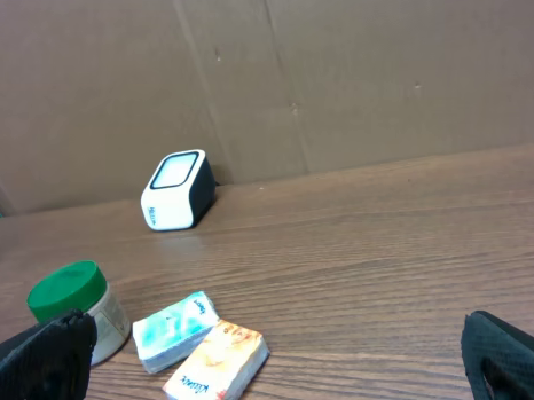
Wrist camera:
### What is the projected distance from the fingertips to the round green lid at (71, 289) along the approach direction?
approximately 20.0cm

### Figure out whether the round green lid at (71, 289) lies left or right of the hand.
left

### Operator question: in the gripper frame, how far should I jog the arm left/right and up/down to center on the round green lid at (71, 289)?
left by 20.0cm; down by 15.3cm

